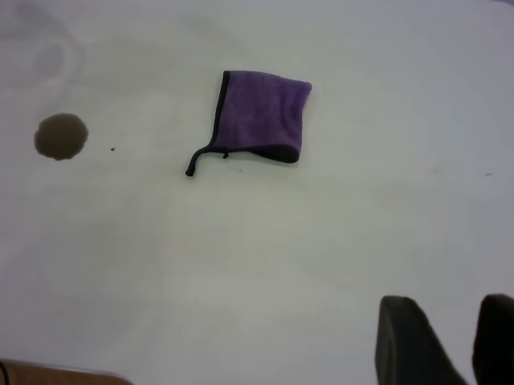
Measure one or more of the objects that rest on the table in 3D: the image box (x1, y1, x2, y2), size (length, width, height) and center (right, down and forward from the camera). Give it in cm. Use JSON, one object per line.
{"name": "purple cloth", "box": [186, 71, 312, 176], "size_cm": [14.5, 12.1, 2.1], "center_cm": [-0.6, -8.3, 57.7]}

